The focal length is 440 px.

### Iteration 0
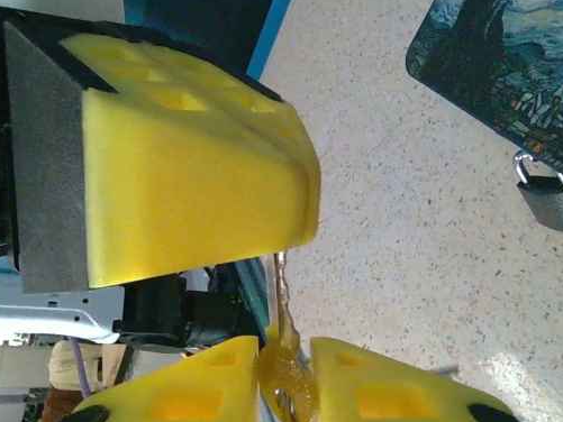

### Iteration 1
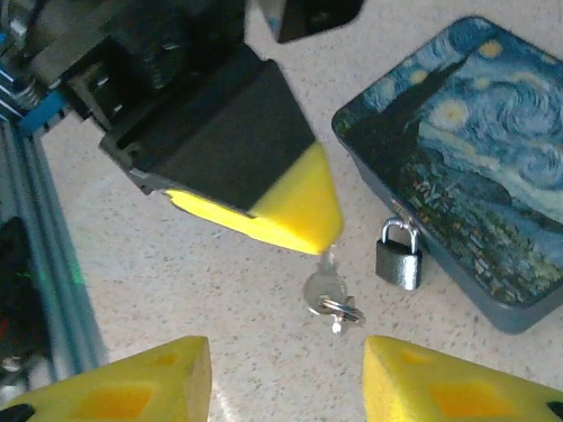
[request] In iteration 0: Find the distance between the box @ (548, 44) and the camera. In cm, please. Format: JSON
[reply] {"value_cm": 17.4}
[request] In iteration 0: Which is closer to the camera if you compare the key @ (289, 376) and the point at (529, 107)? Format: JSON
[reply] {"value": "key @ (289, 376)"}
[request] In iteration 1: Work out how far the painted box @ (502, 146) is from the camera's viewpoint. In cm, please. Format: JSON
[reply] {"value_cm": 24.9}
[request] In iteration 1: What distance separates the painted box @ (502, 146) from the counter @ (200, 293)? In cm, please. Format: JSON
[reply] {"value_cm": 25.9}
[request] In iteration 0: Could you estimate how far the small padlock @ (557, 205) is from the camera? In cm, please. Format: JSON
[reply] {"value_cm": 21.2}
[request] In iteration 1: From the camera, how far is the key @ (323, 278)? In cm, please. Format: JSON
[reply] {"value_cm": 16.8}
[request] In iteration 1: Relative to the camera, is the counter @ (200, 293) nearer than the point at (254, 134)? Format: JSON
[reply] {"value": false}
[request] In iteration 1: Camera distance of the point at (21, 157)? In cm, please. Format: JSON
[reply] {"value_cm": 60.7}
